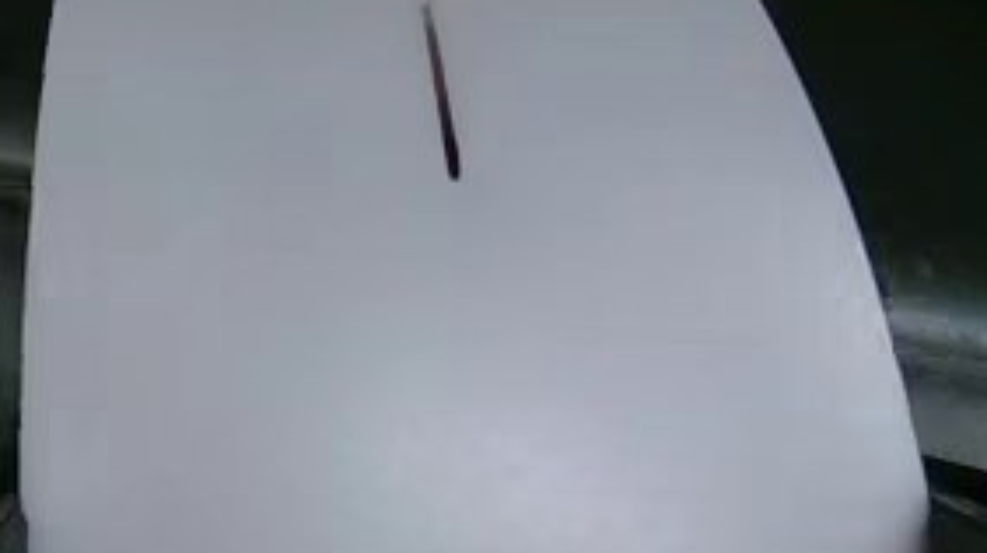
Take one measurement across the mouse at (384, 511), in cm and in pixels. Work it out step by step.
Real size ≈ 5.3 cm
Edge pixels: (27, 520), (926, 499)
Size in the image = sqrt((926 - 27)^2 + (520 - 499)^2) = 899 px
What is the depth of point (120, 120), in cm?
9.5
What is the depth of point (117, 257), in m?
0.088
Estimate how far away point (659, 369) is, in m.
0.084
